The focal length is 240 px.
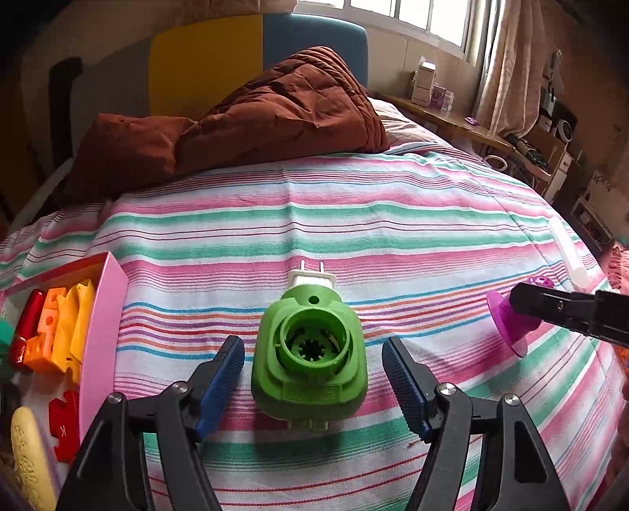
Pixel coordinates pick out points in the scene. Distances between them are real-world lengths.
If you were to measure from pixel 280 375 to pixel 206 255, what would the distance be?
12.1 centimetres

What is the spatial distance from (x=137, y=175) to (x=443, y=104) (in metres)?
1.334

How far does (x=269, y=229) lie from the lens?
0.632ft

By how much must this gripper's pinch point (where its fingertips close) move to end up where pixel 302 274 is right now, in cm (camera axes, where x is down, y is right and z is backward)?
(-3.5, -0.5, -0.8)

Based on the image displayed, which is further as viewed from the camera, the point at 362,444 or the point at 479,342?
the point at 479,342

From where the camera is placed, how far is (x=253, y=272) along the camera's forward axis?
0.163m

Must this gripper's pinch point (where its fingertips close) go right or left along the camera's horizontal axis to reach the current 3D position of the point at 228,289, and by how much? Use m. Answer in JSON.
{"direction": "left", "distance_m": 0.054}

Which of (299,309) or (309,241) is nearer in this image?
(299,309)

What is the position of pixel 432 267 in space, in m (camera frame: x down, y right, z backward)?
(-0.006, 0.099, -0.182)

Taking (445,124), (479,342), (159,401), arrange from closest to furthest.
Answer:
1. (159,401)
2. (479,342)
3. (445,124)

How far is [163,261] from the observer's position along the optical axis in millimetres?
159

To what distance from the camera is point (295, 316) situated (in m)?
0.095

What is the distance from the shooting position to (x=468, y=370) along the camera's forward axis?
0.125m

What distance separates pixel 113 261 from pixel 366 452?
0.187 metres

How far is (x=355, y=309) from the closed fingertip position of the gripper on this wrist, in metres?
0.036

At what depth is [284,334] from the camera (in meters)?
0.089

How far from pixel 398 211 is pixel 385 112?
14.94 inches

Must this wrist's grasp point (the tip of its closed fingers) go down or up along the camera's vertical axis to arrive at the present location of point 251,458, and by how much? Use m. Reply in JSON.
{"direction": "down", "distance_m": 0.051}

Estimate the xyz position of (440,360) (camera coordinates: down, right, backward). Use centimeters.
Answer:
(5.3, 7.9, -12.9)

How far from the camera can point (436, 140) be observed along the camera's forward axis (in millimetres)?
409

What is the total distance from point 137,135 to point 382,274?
29.7 centimetres

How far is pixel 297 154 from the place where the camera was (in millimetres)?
280

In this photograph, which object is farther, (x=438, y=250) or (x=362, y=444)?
(x=438, y=250)

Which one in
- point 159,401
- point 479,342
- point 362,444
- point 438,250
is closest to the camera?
point 159,401

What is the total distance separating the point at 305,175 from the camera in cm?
25.6

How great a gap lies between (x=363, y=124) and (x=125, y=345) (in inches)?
15.12

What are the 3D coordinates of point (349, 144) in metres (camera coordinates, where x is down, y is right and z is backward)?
(-0.186, 0.053, -0.304)
